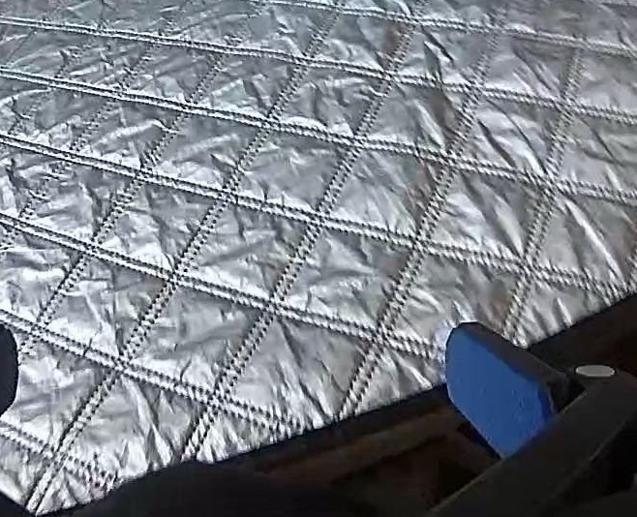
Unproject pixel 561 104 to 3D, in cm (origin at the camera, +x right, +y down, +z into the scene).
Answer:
(11.7, -7.0, 32.4)

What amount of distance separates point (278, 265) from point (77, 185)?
116 millimetres

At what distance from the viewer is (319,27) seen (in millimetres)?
380

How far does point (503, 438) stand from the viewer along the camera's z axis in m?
0.111

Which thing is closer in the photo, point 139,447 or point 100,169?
point 139,447

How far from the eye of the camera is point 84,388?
273 mm

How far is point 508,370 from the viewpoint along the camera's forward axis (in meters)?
0.110

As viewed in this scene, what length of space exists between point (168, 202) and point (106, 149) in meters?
0.054

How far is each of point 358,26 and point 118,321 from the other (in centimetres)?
20.3

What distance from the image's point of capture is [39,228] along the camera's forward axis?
1.069 ft

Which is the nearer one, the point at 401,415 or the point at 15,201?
the point at 401,415

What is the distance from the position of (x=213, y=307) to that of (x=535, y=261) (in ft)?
0.427

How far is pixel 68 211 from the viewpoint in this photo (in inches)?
12.94

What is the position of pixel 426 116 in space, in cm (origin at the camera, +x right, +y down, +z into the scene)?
(5.1, -6.5, 33.0)

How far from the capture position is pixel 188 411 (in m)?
0.262

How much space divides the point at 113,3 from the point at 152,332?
244mm

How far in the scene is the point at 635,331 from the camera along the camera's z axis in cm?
27.6

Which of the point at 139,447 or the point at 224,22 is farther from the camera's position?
the point at 224,22

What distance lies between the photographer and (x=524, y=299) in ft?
0.889

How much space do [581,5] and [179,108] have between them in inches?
8.90

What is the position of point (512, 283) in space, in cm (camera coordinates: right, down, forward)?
(7.6, 1.1, 27.6)
